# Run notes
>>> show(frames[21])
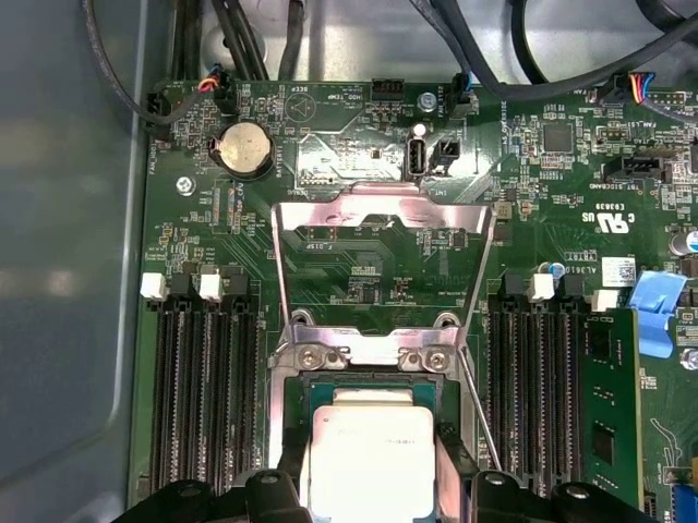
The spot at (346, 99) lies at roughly 17.2 cm from the camera.
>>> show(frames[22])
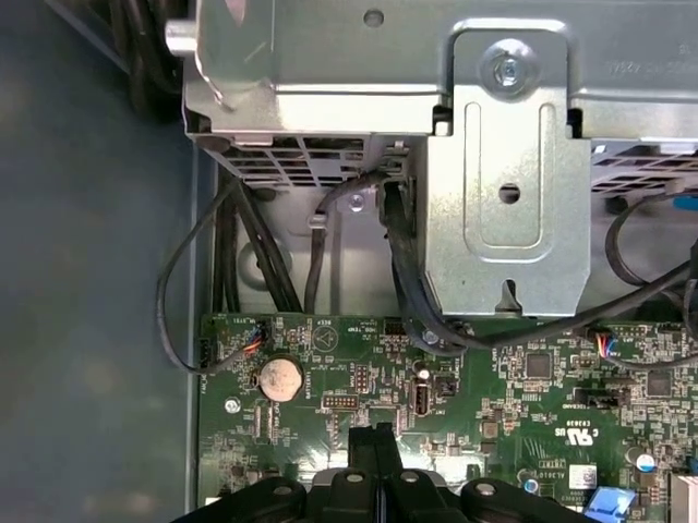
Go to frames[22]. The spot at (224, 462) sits 20.7 cm from the camera.
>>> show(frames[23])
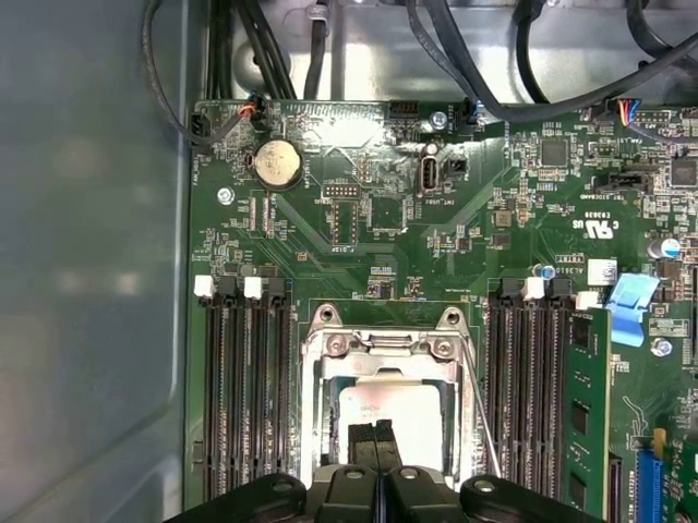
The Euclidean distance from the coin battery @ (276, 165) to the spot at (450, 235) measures 8.3 cm.
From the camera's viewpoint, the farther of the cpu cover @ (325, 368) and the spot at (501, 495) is the cpu cover @ (325, 368).
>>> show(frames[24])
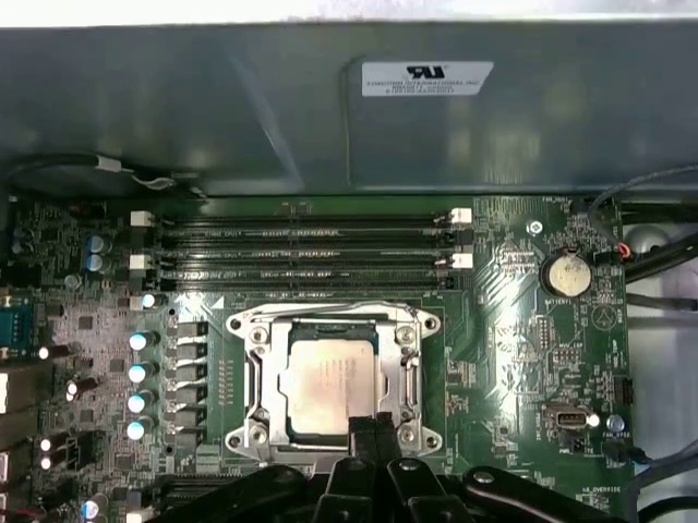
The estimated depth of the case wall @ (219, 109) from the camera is 12.1 cm.
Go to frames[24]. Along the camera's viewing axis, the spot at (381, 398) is 20.0 cm out.
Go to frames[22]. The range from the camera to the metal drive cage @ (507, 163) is 12.6 cm.
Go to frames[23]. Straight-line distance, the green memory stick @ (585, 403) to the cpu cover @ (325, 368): 10.5 cm.
